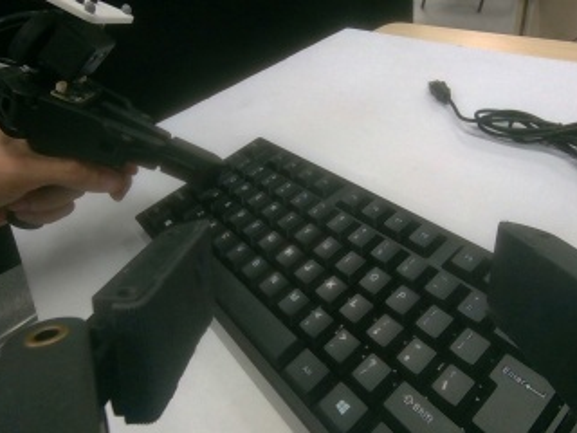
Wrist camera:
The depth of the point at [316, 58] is 52.1 cm.
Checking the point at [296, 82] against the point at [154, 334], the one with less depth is the point at [154, 334].
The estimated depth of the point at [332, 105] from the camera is 41.1 cm.
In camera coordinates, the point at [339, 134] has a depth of 36.5 cm.
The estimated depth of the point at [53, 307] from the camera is 28.6 cm.
